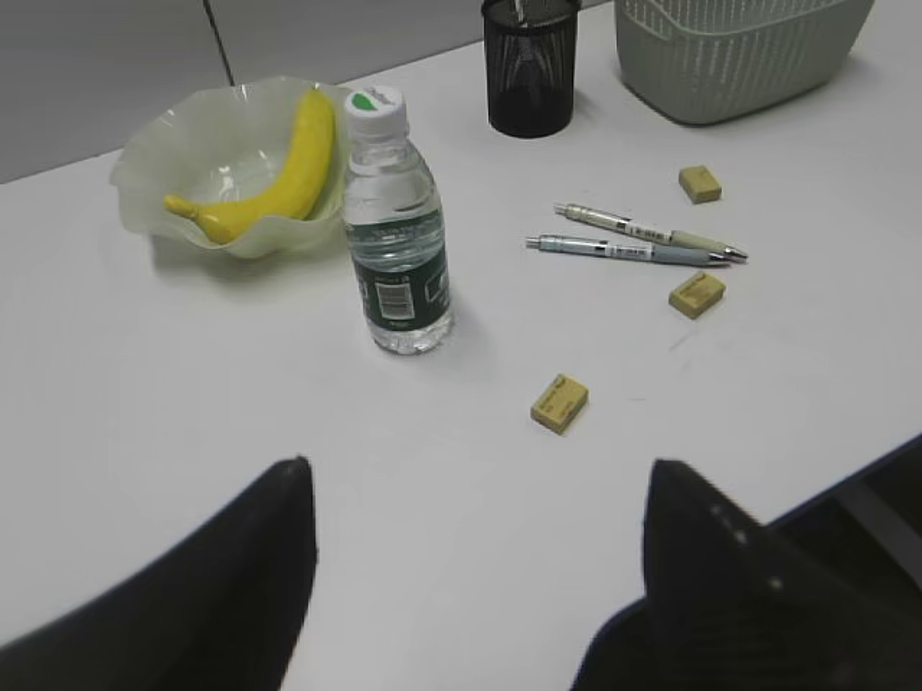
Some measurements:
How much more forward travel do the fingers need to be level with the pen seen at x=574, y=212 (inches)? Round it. About 17 inches along the axis.
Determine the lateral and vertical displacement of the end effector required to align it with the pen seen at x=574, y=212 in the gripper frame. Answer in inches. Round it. Move 3 inches to the right and 2 inches down.
